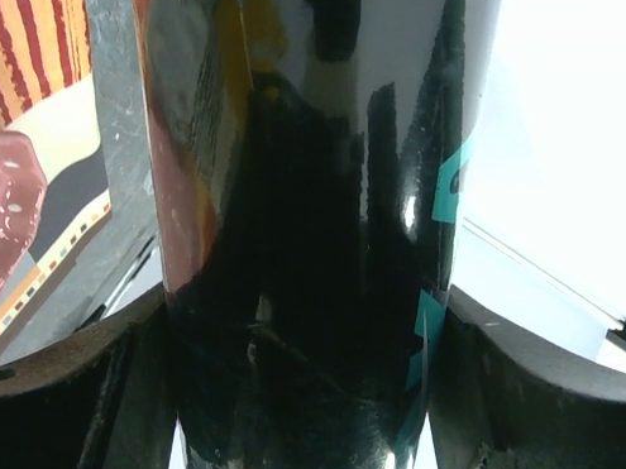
> For this photo, is the point at (x=256, y=230) or the point at (x=438, y=328) closer to the camera?
(1) the point at (x=438, y=328)
(2) the point at (x=256, y=230)
2
> Along the viewing direction, how far away is the point at (x=190, y=243)?
(1) 5.5 cm
(2) 9.1 cm
2
> Less than 20 cm from the camera: is that where the point at (x=490, y=430) is?
(1) Yes
(2) No
1
> what is distance between the point at (x=261, y=411) and the point at (x=190, y=243)
(1) 1.1 cm
(2) 3.6 cm
(3) 0.6 cm
(4) 2.0 cm
2
> Find the distance between the point at (x=261, y=411) and the camera.
(1) 9.8 cm
(2) 6.1 cm
(3) 15.7 cm
1
> From where this photo was taken, how far away is the point at (x=116, y=362)?
(1) 9.0 cm
(2) 17.0 cm
(3) 4.8 cm
(4) 32.0 cm
1
> Measure how far the point at (x=490, y=430) and the point at (x=438, y=328) are from each other.
(1) 9.5 cm
(2) 4.6 cm
(3) 1.1 cm
(4) 2.3 cm
4
> distance from camera to the point at (x=424, y=333)?
(1) 3.0 cm
(2) 6.7 cm
(3) 10.0 cm
(4) 4.5 cm
3
